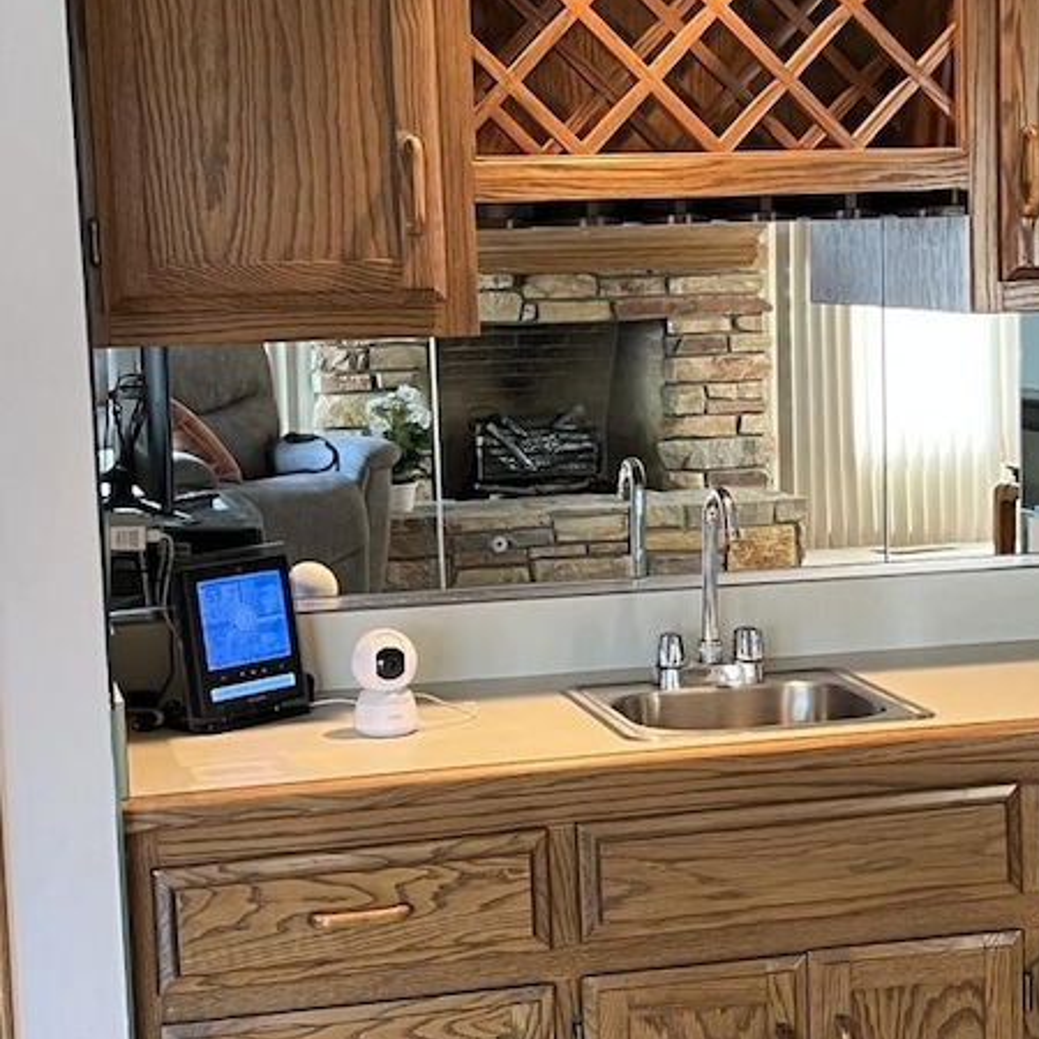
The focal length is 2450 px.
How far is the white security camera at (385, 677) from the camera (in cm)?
307.0
